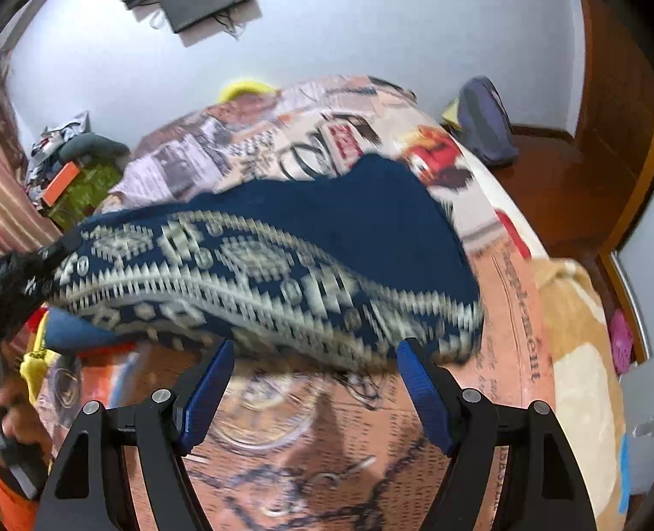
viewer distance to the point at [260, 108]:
53 cm
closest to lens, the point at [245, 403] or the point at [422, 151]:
the point at [245, 403]
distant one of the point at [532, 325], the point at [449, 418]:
the point at [532, 325]
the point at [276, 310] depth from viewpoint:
16 cm
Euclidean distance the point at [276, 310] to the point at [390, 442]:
12 cm
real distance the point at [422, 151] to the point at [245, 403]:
41 cm
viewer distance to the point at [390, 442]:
15 cm
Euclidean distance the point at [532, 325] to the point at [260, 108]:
64 cm
